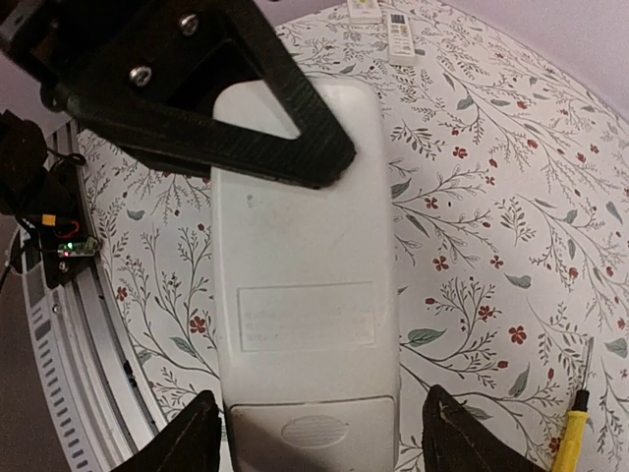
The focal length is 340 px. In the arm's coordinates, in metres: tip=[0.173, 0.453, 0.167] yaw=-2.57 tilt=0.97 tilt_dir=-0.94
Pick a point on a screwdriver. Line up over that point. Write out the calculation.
Screwdriver: pixel (571, 438)
Where the gripper would land: (320, 406)
Gap right in the picture ≈ 0.186 m
Gap up in the picture ≈ -0.054 m
Picture right, in the arm's axes = (cos(yaw), sin(yaw)) = (cos(-2.57), sin(-2.57)) = (-0.841, -0.541)
Picture up, in the arm's axes = (-sin(yaw), cos(yaw)) = (0.541, -0.841)
Move = gap right × picture right + gap up × picture up = 0.186 × (-0.841, -0.541) + (-0.054) × (0.541, -0.841) = (-0.186, -0.055) m
Target = tip + move = (0.173, 0.453) + (-0.186, -0.055) = (-0.013, 0.398) m
Distance to move = √((-0.186)² + (-0.055)²) = 0.194 m
Already lined up (within 0.02 m)? 0.194 ≥ 0.02, so no
